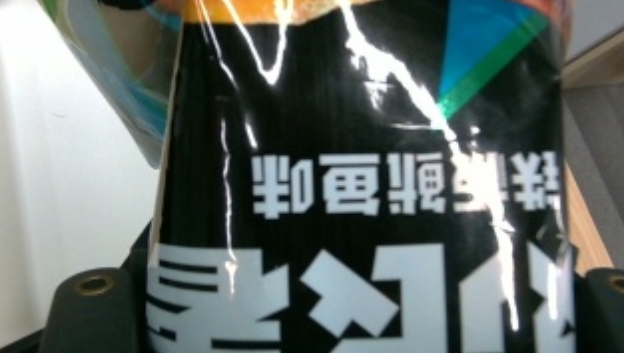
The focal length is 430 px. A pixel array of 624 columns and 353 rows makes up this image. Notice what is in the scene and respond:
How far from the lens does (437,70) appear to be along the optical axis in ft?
0.204

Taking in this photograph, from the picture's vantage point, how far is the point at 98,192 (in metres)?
0.263

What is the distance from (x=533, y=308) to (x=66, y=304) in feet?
0.234

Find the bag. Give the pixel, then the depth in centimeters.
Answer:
(363, 176), 6.0 centimeters

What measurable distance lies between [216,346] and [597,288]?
63mm

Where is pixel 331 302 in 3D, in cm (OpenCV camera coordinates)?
(0.3, 1.7, 6.0)

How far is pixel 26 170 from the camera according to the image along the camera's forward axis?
249mm

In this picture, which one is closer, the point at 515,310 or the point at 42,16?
the point at 515,310

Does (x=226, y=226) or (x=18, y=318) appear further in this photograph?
(x=18, y=318)

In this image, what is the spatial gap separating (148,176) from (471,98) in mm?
254

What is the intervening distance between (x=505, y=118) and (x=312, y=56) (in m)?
0.029

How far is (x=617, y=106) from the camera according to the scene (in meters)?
1.647

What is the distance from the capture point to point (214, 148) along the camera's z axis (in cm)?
6.1

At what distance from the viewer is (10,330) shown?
0.222 m

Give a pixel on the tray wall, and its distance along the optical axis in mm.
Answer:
[44,166], 254 mm

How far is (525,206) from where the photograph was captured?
6.2 cm

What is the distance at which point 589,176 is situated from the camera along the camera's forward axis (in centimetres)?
143.8

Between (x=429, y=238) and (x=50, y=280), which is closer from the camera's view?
(x=429, y=238)

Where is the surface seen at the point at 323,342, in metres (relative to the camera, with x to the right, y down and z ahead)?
(0.002, 0.023, 0.061)
